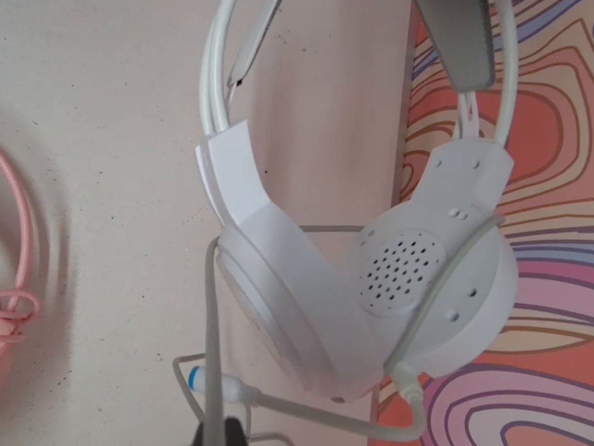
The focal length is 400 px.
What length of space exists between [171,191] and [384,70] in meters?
0.308

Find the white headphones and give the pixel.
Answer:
(352,277)

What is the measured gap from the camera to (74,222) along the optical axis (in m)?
0.291

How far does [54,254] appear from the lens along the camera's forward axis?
0.284 meters

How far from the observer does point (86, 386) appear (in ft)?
1.015

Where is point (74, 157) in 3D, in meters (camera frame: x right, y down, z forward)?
(-0.175, -0.048, 0.287)

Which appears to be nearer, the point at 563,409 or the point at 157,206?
the point at 157,206

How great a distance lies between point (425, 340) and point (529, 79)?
1.253 feet

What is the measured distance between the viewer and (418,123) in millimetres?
566

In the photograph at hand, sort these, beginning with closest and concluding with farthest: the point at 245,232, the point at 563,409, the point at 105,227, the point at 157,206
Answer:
1. the point at 245,232
2. the point at 105,227
3. the point at 157,206
4. the point at 563,409

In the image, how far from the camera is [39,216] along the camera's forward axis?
274mm

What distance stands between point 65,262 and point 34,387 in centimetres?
9.4

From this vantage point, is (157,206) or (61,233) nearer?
(61,233)

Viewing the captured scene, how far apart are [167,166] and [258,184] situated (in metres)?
0.195

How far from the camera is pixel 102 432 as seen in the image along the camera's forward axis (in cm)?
32.2

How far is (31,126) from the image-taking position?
265mm

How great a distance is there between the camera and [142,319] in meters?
0.337

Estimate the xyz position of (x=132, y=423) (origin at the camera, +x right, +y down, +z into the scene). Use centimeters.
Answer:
(-14.8, 16.7, 33.9)
